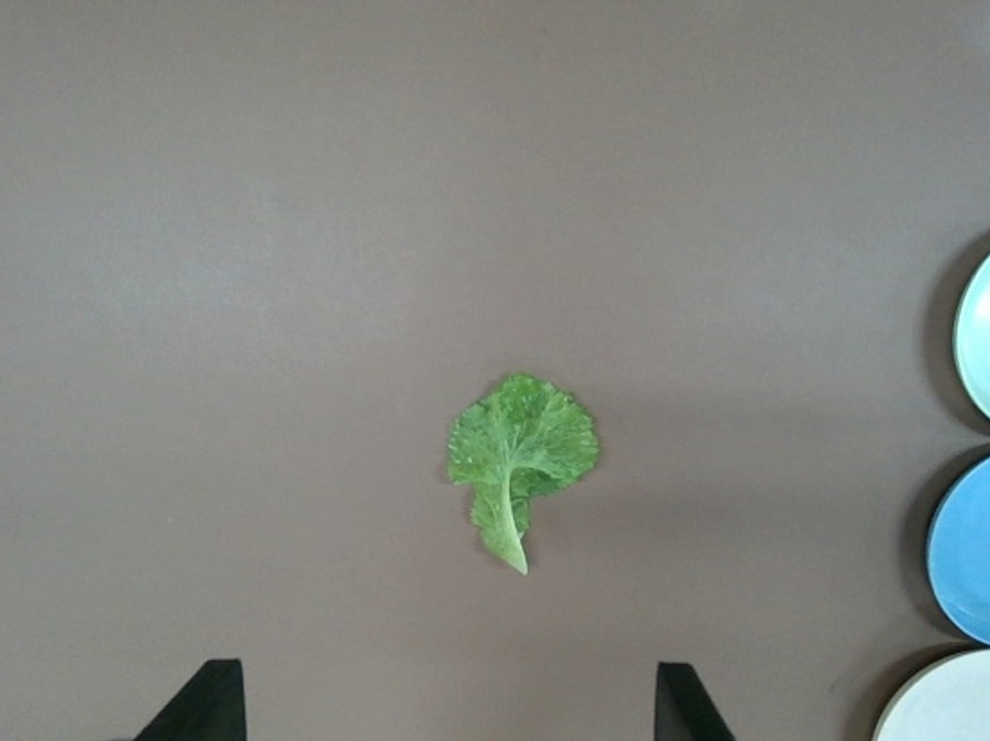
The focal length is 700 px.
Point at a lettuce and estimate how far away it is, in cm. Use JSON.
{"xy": [526, 441], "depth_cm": 60.9}
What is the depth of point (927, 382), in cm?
63.2
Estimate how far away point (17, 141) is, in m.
0.57
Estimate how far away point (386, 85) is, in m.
0.57
